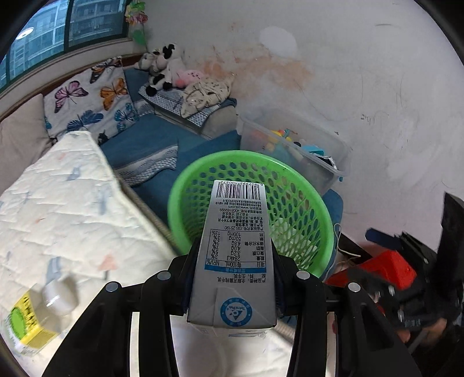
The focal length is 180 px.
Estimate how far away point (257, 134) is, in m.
0.607
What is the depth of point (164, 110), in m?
0.972
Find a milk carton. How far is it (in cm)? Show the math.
Location: (235, 255)
Opposite edges: (196, 254), (272, 255)
Apparent size = √((272 − 196)² + (255 − 254)²) = 76 px
Real size ≈ 4.2 cm
Depth = focal length × real size / apparent size = 180 × 4.2 / 76 = 9.9 cm
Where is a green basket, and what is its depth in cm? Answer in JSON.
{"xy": [304, 186], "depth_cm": 33.2}
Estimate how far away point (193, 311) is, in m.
0.069
